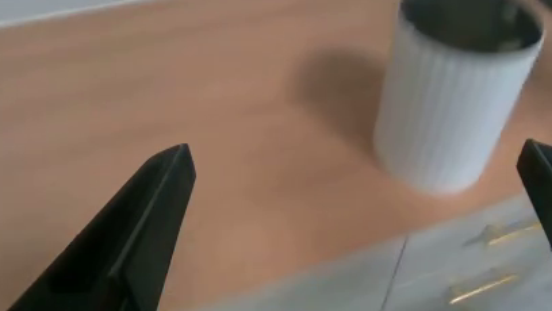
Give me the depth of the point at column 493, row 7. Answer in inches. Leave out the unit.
16.3
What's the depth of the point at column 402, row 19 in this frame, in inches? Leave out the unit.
16.0
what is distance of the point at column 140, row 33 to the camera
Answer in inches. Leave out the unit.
27.8
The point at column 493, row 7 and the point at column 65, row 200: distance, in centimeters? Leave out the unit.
50.6
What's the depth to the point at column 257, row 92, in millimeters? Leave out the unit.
615
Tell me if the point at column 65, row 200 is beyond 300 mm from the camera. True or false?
True
